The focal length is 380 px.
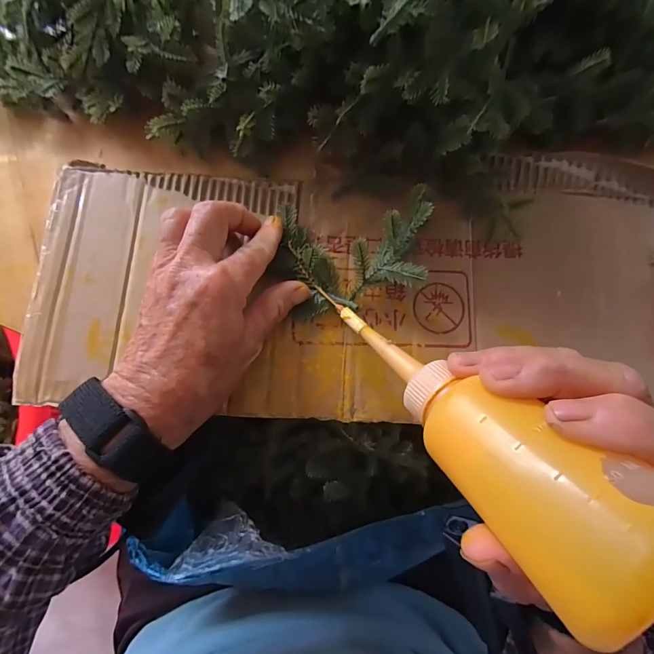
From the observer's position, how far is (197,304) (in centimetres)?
19.6

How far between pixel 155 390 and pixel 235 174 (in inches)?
6.85

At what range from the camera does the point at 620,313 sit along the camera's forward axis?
0.26 meters

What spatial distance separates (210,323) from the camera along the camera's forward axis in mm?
197

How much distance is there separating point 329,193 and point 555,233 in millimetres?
164

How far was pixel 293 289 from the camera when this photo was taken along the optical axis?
0.24 meters

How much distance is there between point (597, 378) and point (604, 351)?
0.15m

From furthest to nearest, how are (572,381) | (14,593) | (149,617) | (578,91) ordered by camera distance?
(149,617) > (578,91) > (14,593) > (572,381)

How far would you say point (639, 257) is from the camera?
0.27 meters

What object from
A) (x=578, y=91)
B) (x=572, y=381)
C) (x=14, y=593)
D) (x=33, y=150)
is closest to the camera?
(x=572, y=381)

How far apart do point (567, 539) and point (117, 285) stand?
27.6cm

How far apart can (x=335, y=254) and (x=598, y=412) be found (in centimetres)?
18.6

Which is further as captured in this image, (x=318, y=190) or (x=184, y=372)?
(x=318, y=190)

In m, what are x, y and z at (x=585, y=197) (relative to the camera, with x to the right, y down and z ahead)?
(0.190, -0.095, 0.278)

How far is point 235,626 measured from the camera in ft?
1.07

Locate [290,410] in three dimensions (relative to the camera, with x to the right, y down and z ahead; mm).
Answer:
(-24, 54, 245)

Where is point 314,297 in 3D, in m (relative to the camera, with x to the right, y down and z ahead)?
(-0.009, -0.020, 0.259)

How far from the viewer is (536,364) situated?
140 mm

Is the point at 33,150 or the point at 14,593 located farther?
the point at 33,150

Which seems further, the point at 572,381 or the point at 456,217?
the point at 456,217

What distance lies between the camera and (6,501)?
166 millimetres

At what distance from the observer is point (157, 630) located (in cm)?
36.5

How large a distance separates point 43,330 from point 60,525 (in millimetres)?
139
